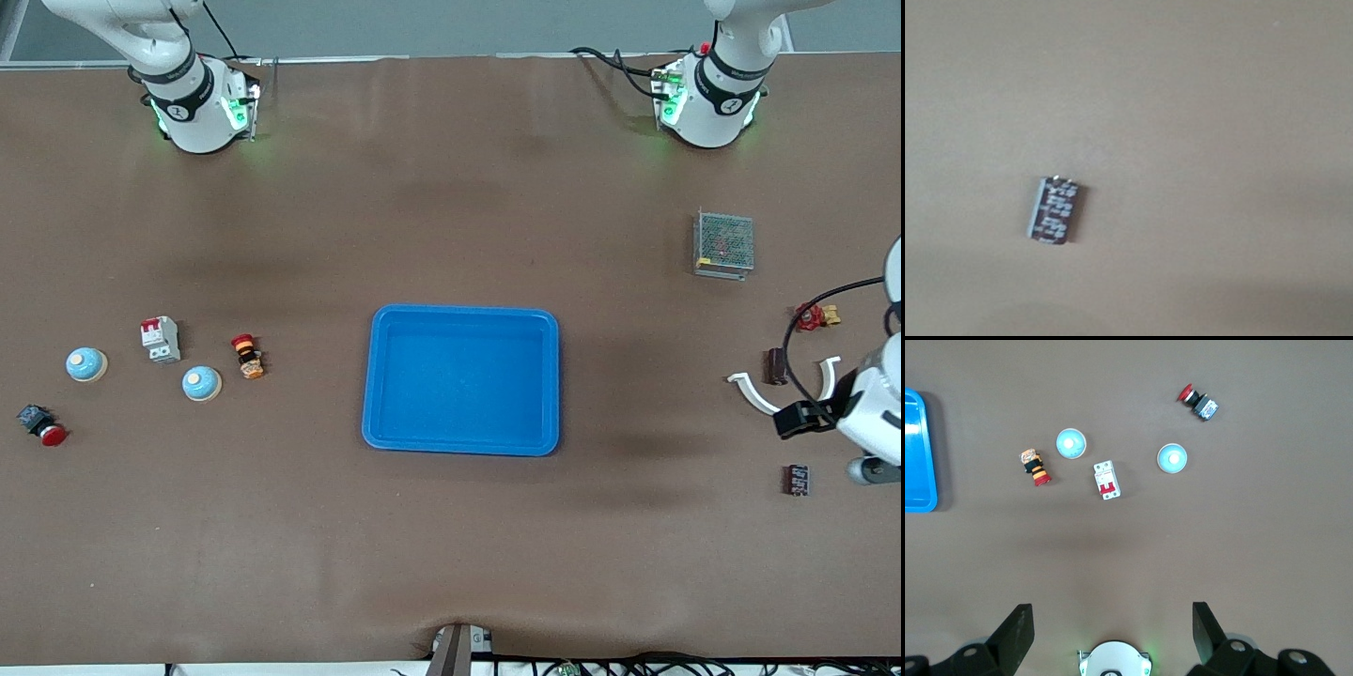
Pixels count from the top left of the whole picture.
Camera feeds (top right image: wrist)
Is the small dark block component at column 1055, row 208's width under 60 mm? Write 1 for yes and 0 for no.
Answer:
1
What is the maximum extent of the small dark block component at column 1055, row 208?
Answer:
50 mm.
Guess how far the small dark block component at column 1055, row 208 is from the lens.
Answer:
385 mm.
